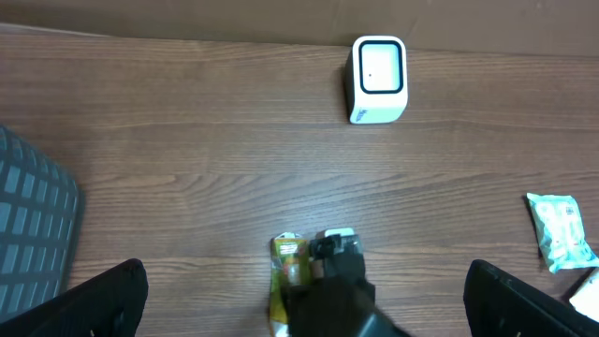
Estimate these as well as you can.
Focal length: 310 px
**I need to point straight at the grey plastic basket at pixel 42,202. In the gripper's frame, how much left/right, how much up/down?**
11.2 in left and 4.2 in down.

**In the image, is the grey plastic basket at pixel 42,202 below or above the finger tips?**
Above.

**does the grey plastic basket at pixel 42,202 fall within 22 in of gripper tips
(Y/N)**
Y.

